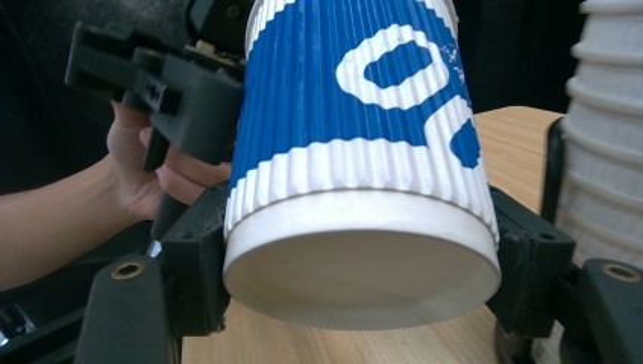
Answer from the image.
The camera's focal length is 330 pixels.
1. At what distance from the camera does the cup at (357, 152) appear? (Unit: centimetres)
~5.8 centimeters
2. At what distance from the camera does the spot at (584, 137) appear? (Unit: centimetres)
~11.8 centimeters
3. At what distance from the camera does the spot at (511, 153) appear? (Unit: centimetres)
~42.4 centimeters
4. At what distance from the camera does the spot at (548, 75) appear? (Unit: centimetres)
~127.5 centimeters
5. At what distance from the camera does the spot at (367, 340) appear? (Unit: centimetres)
~20.7 centimeters
